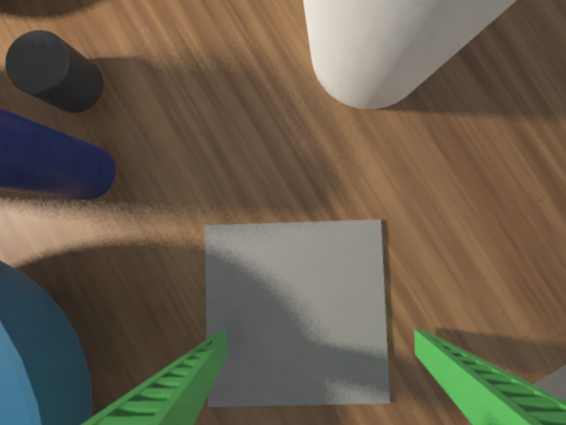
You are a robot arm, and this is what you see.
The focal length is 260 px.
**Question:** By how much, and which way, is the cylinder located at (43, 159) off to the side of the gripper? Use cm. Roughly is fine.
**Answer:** 11 centimetres to the left.

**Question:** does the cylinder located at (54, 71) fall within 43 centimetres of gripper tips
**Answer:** Yes.

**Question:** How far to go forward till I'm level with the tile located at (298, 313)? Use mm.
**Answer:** 6 millimetres.

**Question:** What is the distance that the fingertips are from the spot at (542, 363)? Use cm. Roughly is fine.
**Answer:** 11 centimetres.

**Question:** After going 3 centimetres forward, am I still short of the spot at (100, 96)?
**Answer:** No.

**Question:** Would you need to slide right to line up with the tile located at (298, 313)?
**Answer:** No.

